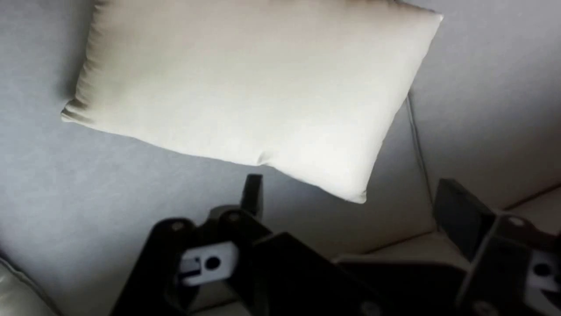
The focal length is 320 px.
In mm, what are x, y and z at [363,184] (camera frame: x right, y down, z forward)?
(116, 38, 464)

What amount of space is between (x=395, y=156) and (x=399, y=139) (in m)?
0.030

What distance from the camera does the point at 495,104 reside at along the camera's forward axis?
563mm

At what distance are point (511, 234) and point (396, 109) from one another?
36.6cm

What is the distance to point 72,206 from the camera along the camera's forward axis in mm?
492

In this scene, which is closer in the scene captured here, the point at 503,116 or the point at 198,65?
the point at 198,65

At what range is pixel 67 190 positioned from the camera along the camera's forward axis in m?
0.486

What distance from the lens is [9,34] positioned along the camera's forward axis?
438mm

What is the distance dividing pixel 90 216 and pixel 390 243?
0.501 m

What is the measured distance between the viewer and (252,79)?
0.371m

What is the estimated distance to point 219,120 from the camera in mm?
383

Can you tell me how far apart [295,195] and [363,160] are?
14.2 centimetres

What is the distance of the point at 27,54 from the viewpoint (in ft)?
1.458

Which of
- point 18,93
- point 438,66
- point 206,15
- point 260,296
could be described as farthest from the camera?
point 438,66

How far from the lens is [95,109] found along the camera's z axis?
367mm

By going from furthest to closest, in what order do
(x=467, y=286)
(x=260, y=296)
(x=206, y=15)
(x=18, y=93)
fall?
(x=18, y=93) > (x=206, y=15) > (x=260, y=296) > (x=467, y=286)

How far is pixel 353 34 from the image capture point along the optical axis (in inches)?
15.12

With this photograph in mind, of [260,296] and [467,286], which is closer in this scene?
[467,286]

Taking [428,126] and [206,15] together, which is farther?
[428,126]

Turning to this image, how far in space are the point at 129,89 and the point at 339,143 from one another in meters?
0.261

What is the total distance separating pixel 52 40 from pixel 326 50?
0.378 m

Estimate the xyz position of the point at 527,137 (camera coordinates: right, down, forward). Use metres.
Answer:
(0.444, -0.038, 0.584)

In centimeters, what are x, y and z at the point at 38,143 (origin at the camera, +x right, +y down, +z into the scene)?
(-35.6, -2.2, 46.8)
